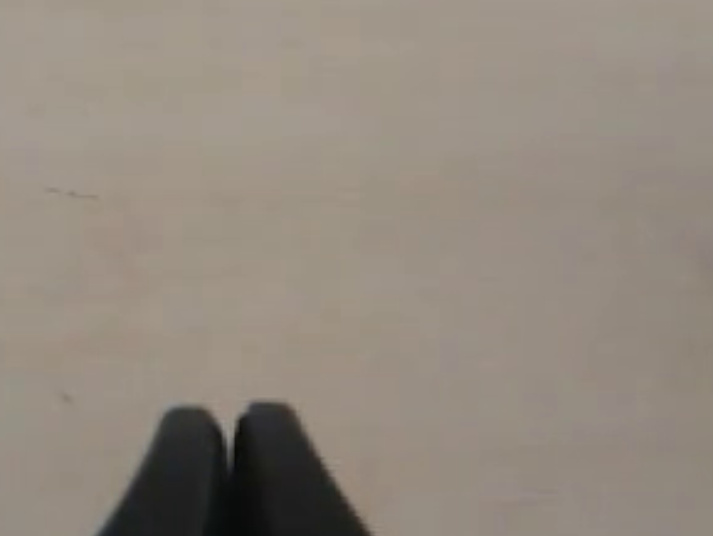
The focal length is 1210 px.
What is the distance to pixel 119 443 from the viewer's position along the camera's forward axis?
0.369 metres

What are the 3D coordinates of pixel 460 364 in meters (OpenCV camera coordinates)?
(0.032, 0.030, 0.395)

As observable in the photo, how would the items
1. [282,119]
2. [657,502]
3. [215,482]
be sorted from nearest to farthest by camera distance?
[215,482]
[657,502]
[282,119]

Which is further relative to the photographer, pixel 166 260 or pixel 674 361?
pixel 166 260

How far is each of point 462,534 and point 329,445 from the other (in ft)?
0.159

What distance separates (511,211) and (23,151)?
0.668 ft

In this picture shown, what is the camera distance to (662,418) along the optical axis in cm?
37.6

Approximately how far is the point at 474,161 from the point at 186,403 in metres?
0.170

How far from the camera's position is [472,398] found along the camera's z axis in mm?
383

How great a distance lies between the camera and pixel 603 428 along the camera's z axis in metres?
0.373

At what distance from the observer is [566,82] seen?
537 millimetres

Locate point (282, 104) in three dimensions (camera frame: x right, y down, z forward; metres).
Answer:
(-0.032, -0.071, 0.528)

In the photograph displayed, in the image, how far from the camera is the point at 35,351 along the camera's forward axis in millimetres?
402

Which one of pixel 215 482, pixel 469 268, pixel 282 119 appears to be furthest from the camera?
pixel 282 119

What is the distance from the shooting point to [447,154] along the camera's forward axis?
49.3 cm

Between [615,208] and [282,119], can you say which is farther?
[282,119]

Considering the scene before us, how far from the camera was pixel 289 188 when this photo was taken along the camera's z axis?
476mm

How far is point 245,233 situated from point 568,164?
0.132 m

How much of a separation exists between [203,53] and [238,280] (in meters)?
0.176

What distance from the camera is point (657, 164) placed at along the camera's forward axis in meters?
0.485

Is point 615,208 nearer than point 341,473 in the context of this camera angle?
No

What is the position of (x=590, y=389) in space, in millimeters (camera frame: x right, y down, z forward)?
(71, 36, 387)

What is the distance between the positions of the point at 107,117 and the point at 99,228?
0.272ft
